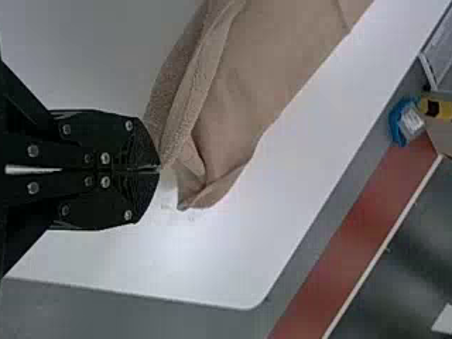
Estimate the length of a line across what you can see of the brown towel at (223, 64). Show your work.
True size ≈ 17.1 cm
Opposite edges: (184, 34), (283, 109)
Size in the image = √((283 − 184)² + (109 − 34)²) = 124 px
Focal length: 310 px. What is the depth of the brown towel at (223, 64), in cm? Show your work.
Distance = focal length × true size / size in the image = 310 × 17.1 / 124 = 42.8 cm
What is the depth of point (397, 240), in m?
3.021
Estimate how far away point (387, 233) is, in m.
2.826
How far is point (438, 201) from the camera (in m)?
3.299
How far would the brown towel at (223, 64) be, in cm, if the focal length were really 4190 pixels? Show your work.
Distance = focal length × true size / size in the image = 4190 × 17.1 / 124 = 577.8 cm
